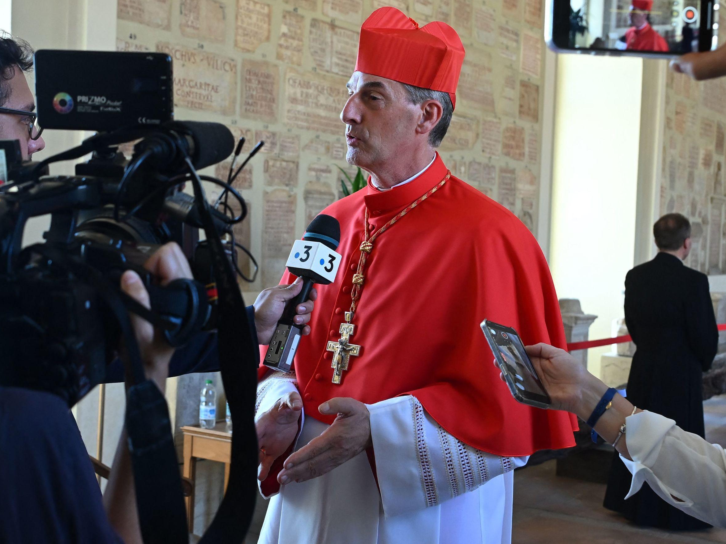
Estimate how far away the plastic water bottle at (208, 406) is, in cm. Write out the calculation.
Endpoints: (207, 378), (207, 428)
Actual span ~ 24.4 cm
Apparent span = 428 - 378 = 50 px
Focal length ~ 820 px
Distance from the camera = focal length * actual span / apparent span = 820 * 24.4 / 50 = 400.2 cm
